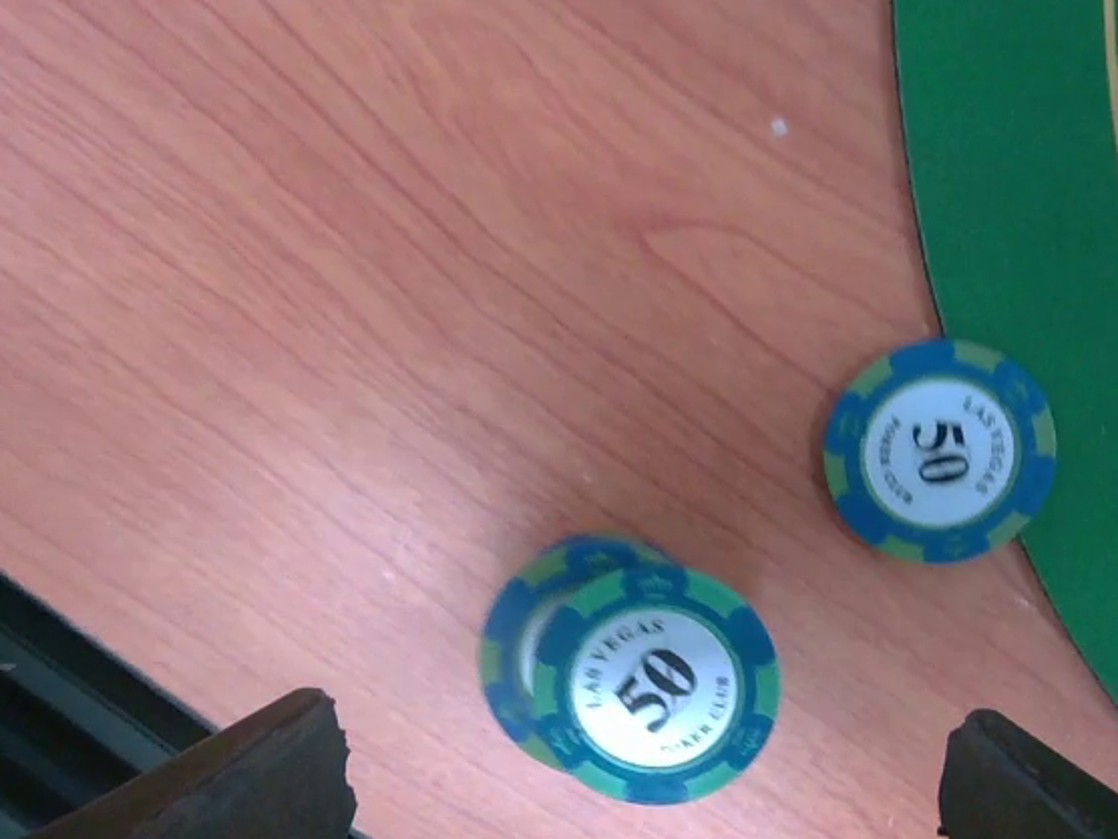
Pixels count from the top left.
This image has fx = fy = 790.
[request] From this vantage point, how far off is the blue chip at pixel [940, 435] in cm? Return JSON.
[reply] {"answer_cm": 13.8}
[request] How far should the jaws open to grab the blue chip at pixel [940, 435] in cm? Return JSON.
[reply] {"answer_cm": 4.0}
